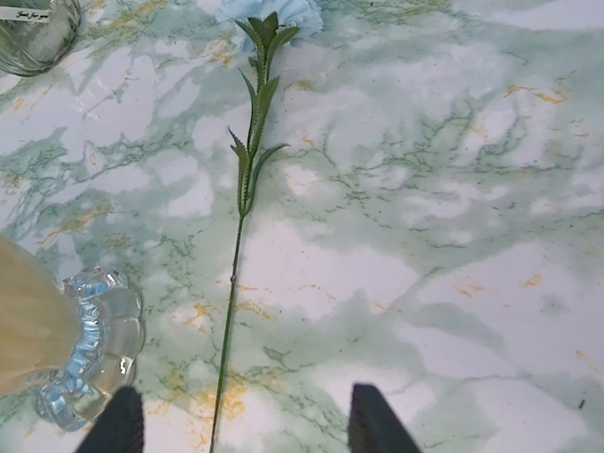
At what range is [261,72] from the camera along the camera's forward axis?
1.053 ft

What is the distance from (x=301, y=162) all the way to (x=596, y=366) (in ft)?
0.547

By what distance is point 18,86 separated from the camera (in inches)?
17.55

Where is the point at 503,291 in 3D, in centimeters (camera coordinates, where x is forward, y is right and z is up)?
(25.4, 9.1, -2.5)

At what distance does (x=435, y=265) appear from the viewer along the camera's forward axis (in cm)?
26.7

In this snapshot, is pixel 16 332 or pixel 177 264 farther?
pixel 177 264

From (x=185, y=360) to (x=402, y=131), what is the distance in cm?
17.6

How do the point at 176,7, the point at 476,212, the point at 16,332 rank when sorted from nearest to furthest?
the point at 16,332 < the point at 476,212 < the point at 176,7

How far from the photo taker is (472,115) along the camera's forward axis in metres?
0.284

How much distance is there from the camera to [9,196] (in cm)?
39.7

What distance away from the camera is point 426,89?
298 millimetres

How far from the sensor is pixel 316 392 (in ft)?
0.877

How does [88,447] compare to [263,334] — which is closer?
[88,447]

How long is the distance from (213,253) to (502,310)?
0.516 feet

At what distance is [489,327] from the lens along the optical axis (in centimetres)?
25.1

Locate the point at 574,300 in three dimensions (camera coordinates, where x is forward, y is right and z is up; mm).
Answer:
(244, 116, -27)

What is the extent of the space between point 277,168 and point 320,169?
0.029m

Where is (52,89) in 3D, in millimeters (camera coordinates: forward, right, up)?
(425, -234, 120)

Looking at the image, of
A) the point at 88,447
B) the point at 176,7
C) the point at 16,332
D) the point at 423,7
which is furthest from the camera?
the point at 176,7

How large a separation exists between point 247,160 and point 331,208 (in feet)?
0.196

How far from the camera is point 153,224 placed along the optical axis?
1.096 ft

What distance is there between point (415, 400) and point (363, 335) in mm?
34

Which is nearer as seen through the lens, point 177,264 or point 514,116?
point 514,116
